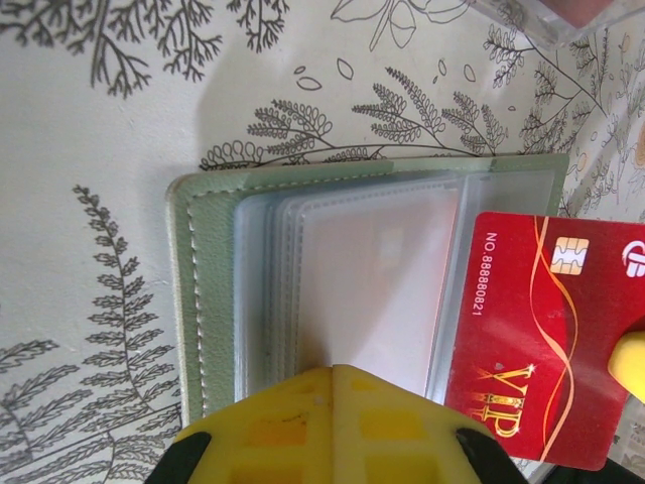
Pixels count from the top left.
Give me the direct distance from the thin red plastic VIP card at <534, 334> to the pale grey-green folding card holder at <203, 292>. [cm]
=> 9.8 cm
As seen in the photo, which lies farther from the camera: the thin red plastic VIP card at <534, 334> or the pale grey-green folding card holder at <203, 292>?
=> The thin red plastic VIP card
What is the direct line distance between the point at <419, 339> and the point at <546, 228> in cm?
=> 4.8 cm
